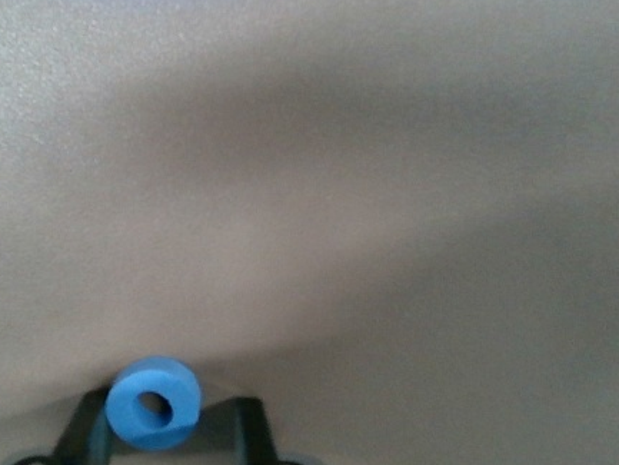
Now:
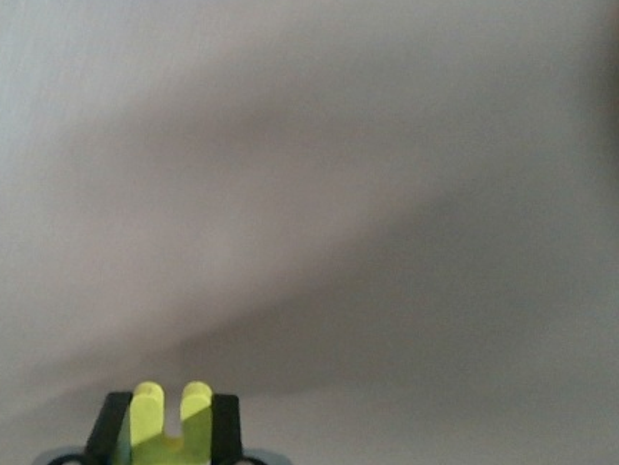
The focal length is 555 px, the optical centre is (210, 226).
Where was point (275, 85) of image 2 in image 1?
[320, 251]
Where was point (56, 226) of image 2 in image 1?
[46, 367]
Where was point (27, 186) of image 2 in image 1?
[19, 321]
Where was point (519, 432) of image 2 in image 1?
out of view
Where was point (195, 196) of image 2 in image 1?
[208, 359]
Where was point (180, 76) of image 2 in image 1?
[211, 227]
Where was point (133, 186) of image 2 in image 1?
[139, 338]
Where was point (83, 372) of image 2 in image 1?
out of view
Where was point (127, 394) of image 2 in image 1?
on the gripper
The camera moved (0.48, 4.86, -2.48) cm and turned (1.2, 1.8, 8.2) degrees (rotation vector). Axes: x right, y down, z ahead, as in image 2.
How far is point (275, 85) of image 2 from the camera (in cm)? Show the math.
In image 1: (320, 251)
Lens distortion: small
With the camera's turn undone = (320, 251) rotated by (-1.2, -1.8, -8.2) degrees = (305, 248)
Disparity in y = 248 - 85 = 163 px
Pixels from centre = 248 - 226 = 22 px
Depth = (focal length · move down - pixels from centre · move ahead) / disparity = (555 · 4.86 - 22 · (-2.48)) / 163 = (2697.3 - (-54.56)) / 163 = 2751.86 / 163 = 16.9 cm
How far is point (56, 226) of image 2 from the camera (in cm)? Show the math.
In image 1: (46, 367)
Lens distortion: small
With the camera's turn undone = (46, 367) rotated by (-1.2, -1.8, -8.2) degrees = (49, 404)
Disparity in y = 404 - 226 = 178 px
Pixels from centre = 404 - 226 = 178 px
Depth = (focal length · move down - pixels from centre · move ahead) / disparity = (555 · 4.86 - 178 · (-2.48)) / 178 = (2697.3 - (-441.44)) / 178 = 3138.74 / 178 = 17.6 cm
